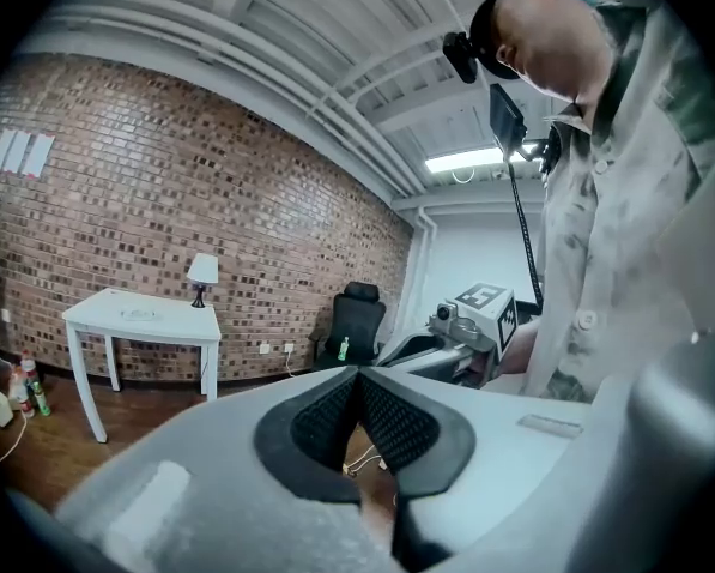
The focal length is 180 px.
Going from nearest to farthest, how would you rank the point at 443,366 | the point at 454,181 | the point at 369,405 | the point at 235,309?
the point at 369,405 → the point at 443,366 → the point at 235,309 → the point at 454,181

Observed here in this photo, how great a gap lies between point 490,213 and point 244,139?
3.022 m

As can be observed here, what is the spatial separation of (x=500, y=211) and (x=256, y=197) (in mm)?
2663

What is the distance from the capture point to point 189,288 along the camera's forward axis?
3.261ft

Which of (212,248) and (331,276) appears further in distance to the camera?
(331,276)

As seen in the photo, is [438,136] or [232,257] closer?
[232,257]

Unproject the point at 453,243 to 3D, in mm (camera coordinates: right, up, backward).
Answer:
(1411, 618, -2448)

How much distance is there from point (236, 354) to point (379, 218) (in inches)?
88.29

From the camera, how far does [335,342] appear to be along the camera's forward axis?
1645 millimetres

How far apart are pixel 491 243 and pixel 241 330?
3.059m

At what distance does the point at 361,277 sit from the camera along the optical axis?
227.6 cm

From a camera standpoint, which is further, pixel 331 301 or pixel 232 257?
pixel 331 301

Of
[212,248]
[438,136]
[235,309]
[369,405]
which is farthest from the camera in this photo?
[438,136]

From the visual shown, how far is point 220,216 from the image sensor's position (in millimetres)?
1069

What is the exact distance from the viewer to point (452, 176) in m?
2.232

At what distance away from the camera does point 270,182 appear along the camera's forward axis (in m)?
1.274

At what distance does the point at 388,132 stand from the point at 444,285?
203.5 cm

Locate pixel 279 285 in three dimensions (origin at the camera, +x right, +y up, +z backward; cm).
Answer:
(-68.6, 0.3, -151.6)

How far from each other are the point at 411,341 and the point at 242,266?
4.683 feet

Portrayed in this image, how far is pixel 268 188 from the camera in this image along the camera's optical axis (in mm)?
1279

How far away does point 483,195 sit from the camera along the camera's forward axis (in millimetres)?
1835

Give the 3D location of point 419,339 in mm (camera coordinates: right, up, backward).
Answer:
(85, -73, -235)

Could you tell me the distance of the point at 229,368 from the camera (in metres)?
1.266
